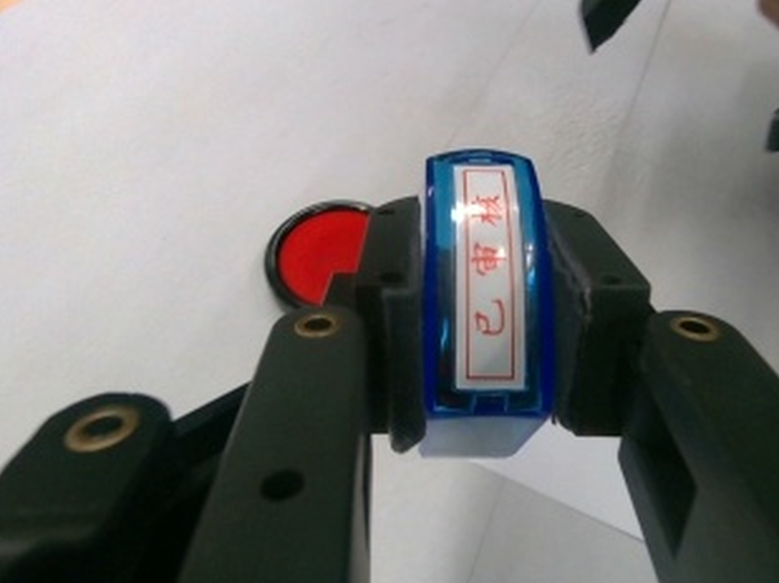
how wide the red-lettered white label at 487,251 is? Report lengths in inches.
approx. 0.5 in
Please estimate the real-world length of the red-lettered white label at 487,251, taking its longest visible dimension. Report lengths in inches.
approx. 1.7 in
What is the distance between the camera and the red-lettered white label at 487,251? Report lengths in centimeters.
approx. 9.9 cm
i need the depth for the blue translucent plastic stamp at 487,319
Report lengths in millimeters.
approx. 95 mm
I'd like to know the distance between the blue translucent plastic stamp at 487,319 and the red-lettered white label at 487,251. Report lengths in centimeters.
approx. 1.3 cm
